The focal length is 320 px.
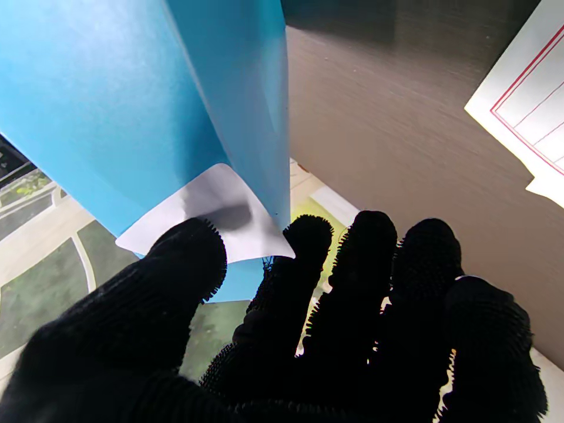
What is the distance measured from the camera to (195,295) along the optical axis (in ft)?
0.261

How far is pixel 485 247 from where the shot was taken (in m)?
0.291

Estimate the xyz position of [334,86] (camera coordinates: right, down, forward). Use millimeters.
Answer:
(55, -129, 335)

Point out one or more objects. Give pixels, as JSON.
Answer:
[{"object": "label", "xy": [207, 212]}]

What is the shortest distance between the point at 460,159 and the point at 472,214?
0.059 metres

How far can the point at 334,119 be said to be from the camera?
38.0 centimetres

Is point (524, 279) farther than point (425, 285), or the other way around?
point (524, 279)

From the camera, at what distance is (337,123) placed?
15.00 inches

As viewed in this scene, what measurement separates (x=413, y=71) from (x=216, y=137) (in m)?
0.195

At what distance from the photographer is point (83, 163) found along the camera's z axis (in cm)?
10.8

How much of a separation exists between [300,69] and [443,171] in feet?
0.655

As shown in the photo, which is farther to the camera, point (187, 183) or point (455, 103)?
point (455, 103)

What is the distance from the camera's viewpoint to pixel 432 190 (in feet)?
1.006

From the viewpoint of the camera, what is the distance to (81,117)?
0.308 ft

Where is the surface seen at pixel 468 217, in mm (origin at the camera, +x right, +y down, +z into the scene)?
(170, 5, 286)

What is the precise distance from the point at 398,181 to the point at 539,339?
0.211m

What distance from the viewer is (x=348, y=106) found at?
1.108 ft

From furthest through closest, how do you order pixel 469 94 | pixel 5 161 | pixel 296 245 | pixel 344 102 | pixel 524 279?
pixel 5 161 → pixel 344 102 → pixel 524 279 → pixel 469 94 → pixel 296 245
